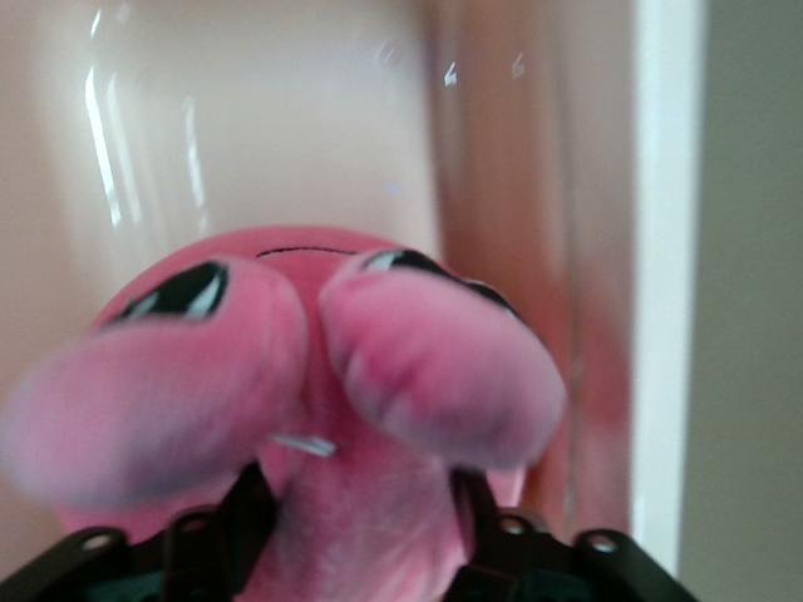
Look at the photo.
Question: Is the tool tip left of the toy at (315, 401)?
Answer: No.

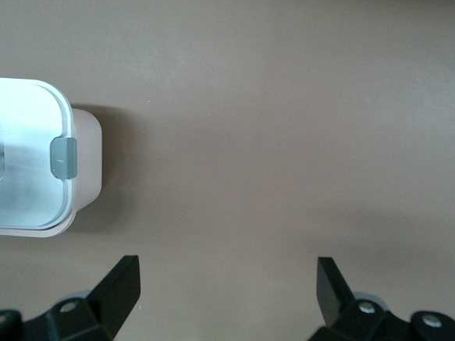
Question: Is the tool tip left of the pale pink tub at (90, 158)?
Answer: No.

